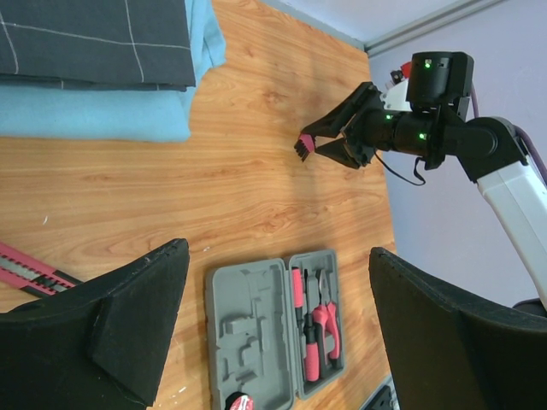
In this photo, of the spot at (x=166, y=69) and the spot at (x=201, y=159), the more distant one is the spot at (x=201, y=159).
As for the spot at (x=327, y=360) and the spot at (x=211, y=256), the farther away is the spot at (x=327, y=360).
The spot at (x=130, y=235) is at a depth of 33 centimeters.
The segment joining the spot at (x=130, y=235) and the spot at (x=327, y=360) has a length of 37 centimeters.
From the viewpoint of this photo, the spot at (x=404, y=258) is 84 centimeters away.
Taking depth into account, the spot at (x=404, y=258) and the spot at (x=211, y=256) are 60 centimeters apart.
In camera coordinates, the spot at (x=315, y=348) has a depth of 49 centimeters.
